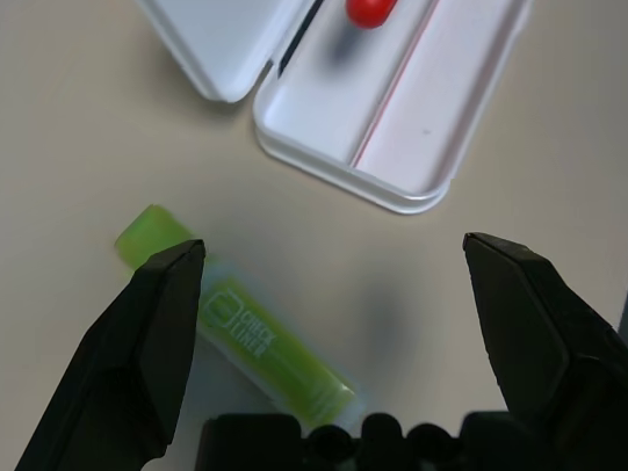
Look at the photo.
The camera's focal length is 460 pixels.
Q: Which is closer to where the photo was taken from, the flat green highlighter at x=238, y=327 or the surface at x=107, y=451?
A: the surface at x=107, y=451
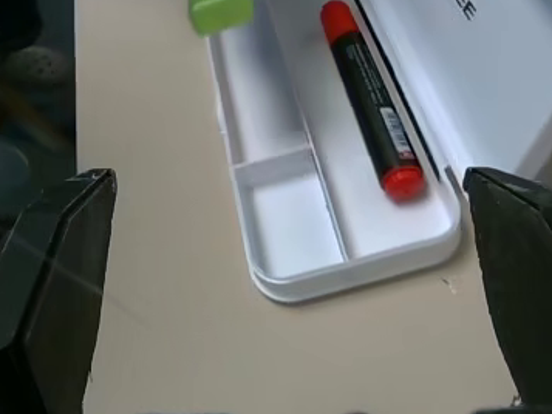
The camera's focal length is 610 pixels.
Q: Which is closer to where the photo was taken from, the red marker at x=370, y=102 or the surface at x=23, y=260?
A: the surface at x=23, y=260
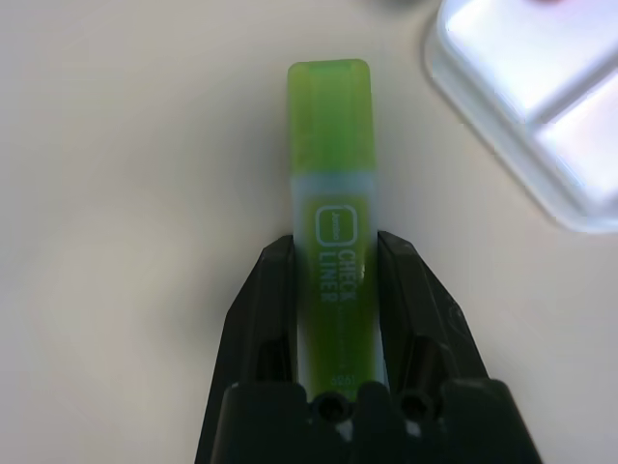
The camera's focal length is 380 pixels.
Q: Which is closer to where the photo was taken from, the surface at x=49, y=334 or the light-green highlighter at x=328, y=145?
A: the light-green highlighter at x=328, y=145
